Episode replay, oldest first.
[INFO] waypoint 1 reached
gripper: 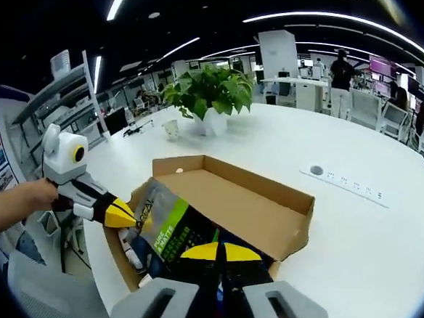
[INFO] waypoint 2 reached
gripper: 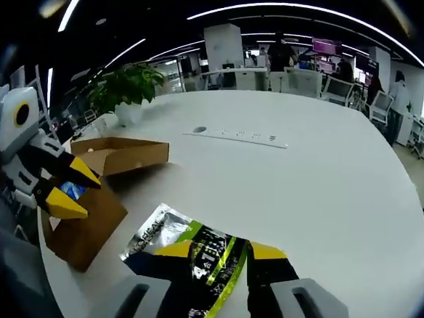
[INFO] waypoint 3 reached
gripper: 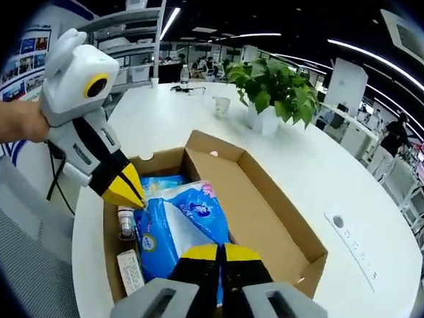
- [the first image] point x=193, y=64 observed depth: 217.3 inches
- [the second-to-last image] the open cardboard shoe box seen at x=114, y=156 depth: 7.8 inches
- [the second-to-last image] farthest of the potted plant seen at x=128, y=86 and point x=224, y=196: the potted plant seen at x=128, y=86
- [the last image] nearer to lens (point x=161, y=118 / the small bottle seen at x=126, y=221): the small bottle seen at x=126, y=221
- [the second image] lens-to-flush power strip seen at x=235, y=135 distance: 15.8 inches
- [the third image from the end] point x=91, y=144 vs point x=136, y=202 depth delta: 49.0 inches
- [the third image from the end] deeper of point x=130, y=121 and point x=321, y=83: point x=321, y=83
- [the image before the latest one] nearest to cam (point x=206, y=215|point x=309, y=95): point x=206, y=215
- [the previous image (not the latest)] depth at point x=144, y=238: 7.4 inches
